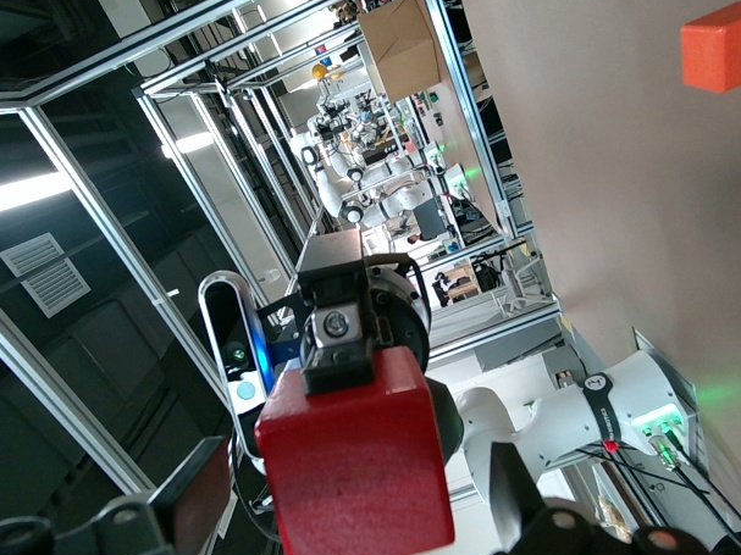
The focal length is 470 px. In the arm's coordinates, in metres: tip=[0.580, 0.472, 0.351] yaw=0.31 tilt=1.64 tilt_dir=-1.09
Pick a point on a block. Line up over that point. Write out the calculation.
Block: pixel (354, 476)
Where the gripper would land: (384, 445)
Gap right in the picture ~ 0.004 m
Gap up in the picture ~ 0.006 m (measured parallel to the ground, though from here the point appears below the landing spot)
Picture right, in the arm's axes = (cos(yaw), sin(yaw)) = (cos(0.31), sin(0.31)) = (0.952, 0.305)
Picture up, in the arm's axes = (-sin(yaw), cos(yaw)) = (-0.305, 0.952)
Move = gap right * picture right + gap up * picture up = 0.004 * (0.952, 0.305) + 0.006 * (-0.305, 0.952) = (0.002, 0.007) m
Goal = tip + move = (0.580, 0.472) + (0.002, 0.007) = (0.582, 0.479) m
Distance to move = sqrt(0.002**2 + 0.007**2) = 0.007 m
Lined up to begin with (within 0.02 m)? 0.007 < 0.02, so yes
